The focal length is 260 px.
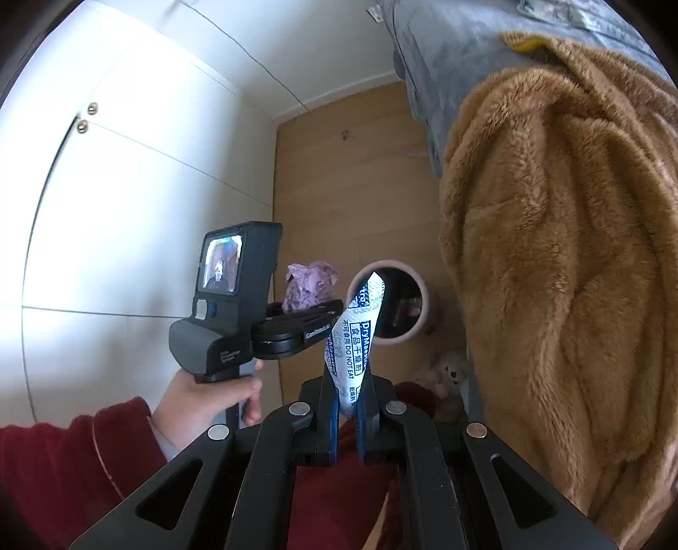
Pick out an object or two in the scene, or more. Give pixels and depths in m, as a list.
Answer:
- small plush toy [445, 372]: 0.606 m
- paper ball [309, 288]: 0.267 m
- bin [424, 305]: 0.496 m

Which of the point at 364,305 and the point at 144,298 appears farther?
the point at 144,298

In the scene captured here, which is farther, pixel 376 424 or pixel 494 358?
pixel 494 358

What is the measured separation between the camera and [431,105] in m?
0.285

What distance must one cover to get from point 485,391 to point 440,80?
345mm

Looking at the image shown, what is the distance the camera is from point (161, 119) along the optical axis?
484 mm

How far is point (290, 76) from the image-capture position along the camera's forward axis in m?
0.746

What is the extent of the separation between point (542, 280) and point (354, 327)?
13.4cm

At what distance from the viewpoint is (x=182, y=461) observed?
0.047 m

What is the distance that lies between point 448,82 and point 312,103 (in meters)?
0.959

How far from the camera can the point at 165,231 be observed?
552mm

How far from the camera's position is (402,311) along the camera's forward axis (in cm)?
66.2

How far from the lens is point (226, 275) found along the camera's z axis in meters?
0.169

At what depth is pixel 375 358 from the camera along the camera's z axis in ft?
2.503

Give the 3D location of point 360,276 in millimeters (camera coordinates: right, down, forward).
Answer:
(39, -32, 561)

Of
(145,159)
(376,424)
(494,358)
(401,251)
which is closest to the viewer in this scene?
(376,424)

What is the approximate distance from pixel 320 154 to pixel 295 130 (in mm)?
234

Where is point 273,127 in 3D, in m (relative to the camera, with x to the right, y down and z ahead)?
(-0.318, -0.759, 1.000)
